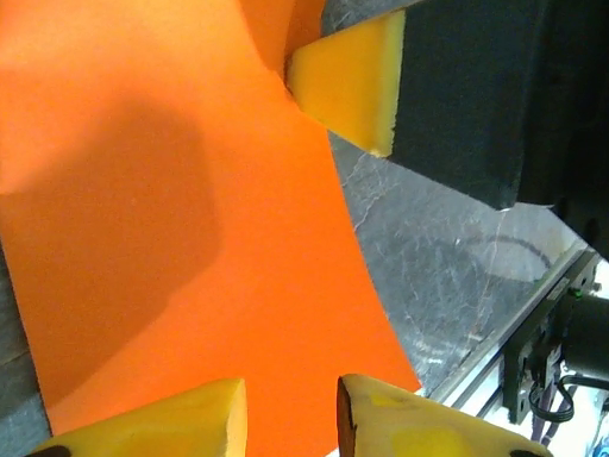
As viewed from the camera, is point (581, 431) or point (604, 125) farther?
point (581, 431)

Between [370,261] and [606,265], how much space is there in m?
0.409

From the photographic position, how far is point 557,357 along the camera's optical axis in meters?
0.360

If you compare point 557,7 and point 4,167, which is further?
point 557,7

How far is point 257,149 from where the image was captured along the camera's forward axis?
13.1 cm

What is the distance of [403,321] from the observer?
211 millimetres

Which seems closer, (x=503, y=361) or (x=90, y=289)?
(x=90, y=289)

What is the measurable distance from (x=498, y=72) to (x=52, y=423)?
0.127m

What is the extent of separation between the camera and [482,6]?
0.104 metres

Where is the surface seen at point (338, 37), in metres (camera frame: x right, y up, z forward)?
(0.008, 0.048, 0.118)

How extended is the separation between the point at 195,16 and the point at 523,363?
0.317 meters

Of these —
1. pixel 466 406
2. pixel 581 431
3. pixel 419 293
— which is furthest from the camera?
pixel 581 431

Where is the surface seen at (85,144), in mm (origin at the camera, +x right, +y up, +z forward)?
(-45, 17, 94)

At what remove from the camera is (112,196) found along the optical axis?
0.331 feet

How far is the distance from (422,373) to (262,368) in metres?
0.118

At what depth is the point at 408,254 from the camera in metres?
0.204

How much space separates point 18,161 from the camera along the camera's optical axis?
8.5 centimetres

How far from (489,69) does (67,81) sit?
9.2 centimetres

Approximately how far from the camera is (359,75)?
11.6 cm

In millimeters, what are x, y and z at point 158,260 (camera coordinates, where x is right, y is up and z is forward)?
(-35, -8, 112)

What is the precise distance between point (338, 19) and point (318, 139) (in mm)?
39

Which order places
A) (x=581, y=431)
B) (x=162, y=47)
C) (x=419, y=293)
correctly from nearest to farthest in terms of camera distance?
(x=162, y=47)
(x=419, y=293)
(x=581, y=431)

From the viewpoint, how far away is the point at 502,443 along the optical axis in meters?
0.065
